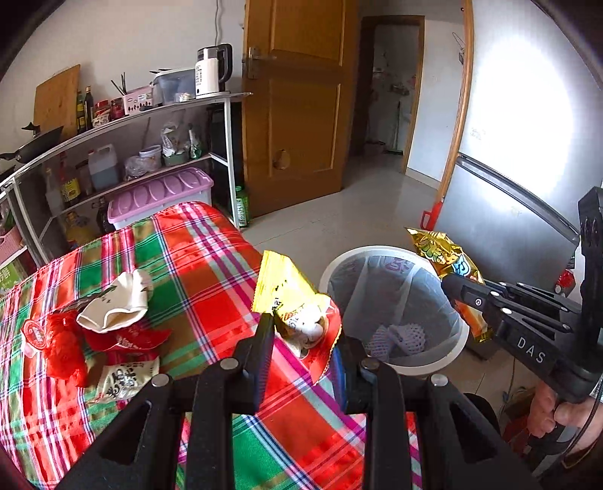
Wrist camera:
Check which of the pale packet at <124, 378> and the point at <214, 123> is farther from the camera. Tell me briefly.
The point at <214, 123>, it's more distant.

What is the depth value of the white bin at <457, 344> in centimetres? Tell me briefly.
Its depth is about 24.1 centimetres.

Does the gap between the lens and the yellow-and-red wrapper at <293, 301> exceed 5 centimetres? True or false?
True.

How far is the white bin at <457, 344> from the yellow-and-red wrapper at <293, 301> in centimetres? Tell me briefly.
The distance is about 26.9 centimetres.

